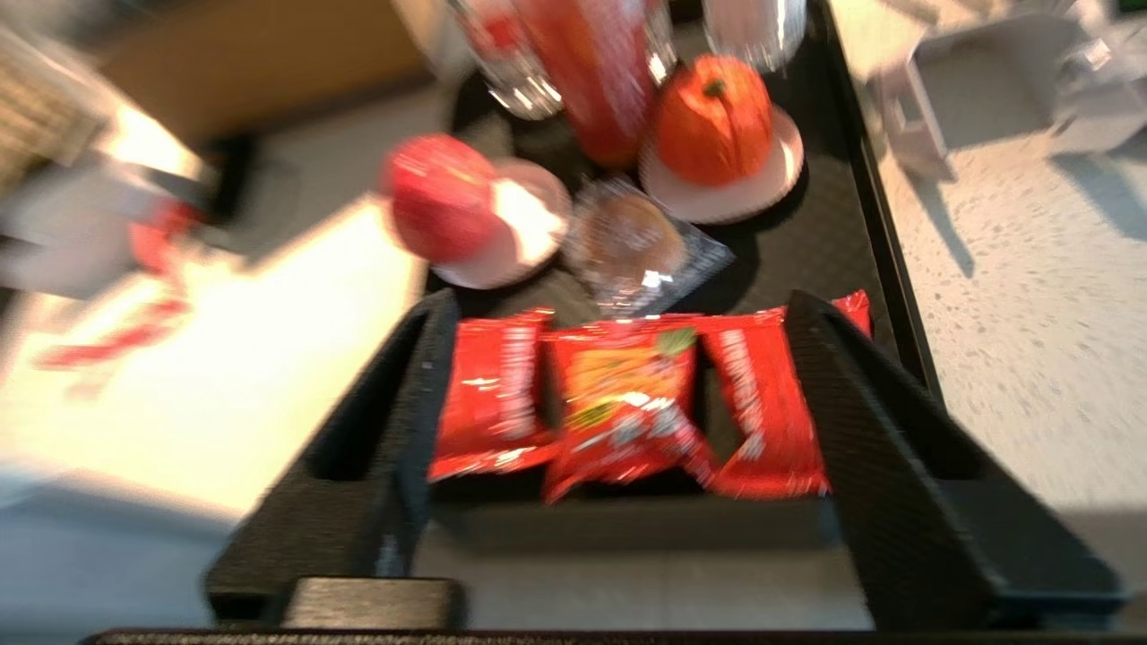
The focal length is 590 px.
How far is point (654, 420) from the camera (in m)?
0.297
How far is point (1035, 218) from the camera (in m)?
0.319
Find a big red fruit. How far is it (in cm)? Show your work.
Position in the image: (435, 173)
Edge pixels: (392, 200), (492, 196)
Span in the image = √((492 - 392)² + (200 - 196)²) = 100 px
Actual span ≈ 6.6 cm
Depth = focal length × actual span / span in the image = 590 × 6.6 / 100 = 38.9 cm
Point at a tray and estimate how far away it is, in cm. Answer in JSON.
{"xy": [818, 245], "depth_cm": 35.1}
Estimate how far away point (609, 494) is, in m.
0.326
